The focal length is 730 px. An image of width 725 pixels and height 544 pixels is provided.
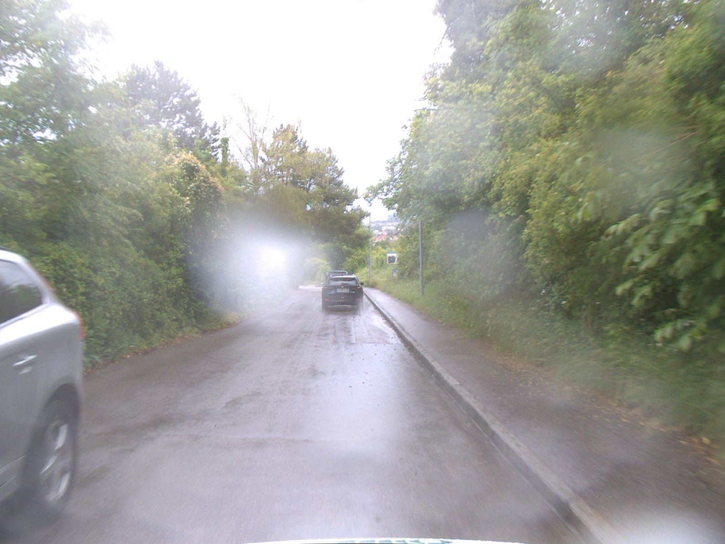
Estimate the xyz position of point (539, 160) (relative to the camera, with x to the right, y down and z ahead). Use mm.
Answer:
(2548, -1531, 10524)

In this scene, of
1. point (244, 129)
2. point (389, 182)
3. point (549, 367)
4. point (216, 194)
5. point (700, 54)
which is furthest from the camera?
point (244, 129)

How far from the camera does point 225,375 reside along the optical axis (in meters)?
11.1

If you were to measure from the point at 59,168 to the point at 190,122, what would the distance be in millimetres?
43337

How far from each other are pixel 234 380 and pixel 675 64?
7.28m

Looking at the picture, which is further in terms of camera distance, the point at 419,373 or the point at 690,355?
the point at 419,373

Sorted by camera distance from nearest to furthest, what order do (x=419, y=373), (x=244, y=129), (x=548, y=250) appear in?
(x=548, y=250), (x=419, y=373), (x=244, y=129)

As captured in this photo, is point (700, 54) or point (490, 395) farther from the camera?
point (490, 395)

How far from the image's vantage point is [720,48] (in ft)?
18.6

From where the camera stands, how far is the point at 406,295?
109 ft

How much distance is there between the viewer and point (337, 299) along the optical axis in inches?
1174

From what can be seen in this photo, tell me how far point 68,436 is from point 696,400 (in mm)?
5116

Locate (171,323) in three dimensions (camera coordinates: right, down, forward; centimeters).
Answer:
(-426, 111, 1634)

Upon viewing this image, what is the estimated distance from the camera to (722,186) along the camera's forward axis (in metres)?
6.05

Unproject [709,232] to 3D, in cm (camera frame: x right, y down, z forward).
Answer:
(289, -31, 612)

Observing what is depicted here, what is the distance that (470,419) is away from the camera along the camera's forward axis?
8.20 m

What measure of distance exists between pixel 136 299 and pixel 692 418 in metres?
10.1

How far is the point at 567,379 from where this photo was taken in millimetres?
9527

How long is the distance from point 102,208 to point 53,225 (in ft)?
2.83

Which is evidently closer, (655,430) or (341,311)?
(655,430)

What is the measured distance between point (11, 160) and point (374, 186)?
14939 mm

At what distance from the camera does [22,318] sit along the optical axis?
4215mm

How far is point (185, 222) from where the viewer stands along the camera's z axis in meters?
17.3
